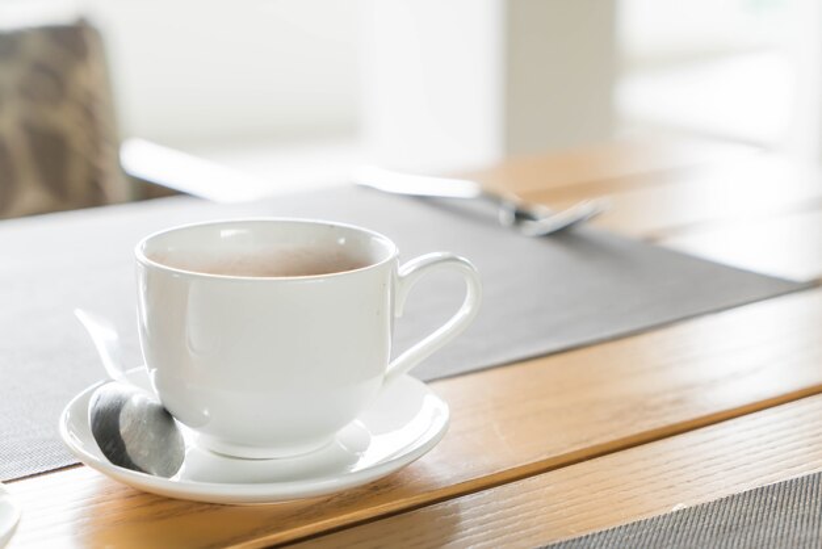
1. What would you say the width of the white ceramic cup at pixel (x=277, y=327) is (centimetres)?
Maybe 8.5 cm.
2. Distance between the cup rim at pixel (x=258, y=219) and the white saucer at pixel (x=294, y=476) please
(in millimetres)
My estimate is 112 mm.
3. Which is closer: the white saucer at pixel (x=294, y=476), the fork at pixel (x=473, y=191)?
The nearer one is the white saucer.
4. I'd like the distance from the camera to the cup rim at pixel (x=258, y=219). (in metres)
0.699 m, roughly.
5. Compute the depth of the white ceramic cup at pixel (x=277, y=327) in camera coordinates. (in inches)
It's about 24.7 in away.
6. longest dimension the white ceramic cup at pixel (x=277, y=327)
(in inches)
Approximately 4.8 in.
